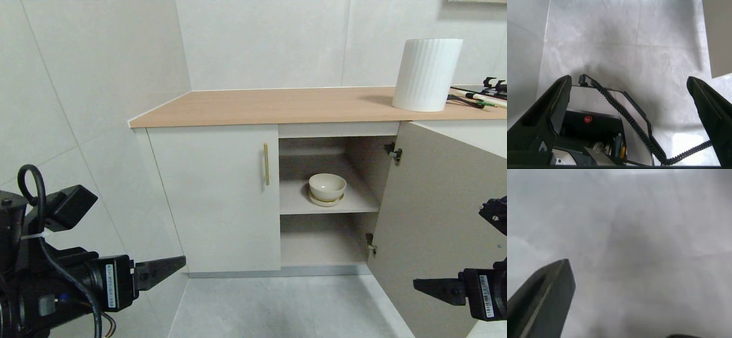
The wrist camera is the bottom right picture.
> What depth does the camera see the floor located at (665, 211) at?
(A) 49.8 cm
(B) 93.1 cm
B
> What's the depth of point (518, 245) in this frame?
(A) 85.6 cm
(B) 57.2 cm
A
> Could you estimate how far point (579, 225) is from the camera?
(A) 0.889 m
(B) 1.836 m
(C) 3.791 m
A
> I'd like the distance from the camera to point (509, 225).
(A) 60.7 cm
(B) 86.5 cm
B
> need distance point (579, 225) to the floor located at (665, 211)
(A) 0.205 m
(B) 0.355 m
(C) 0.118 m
A
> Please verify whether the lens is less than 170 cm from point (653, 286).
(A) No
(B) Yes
B
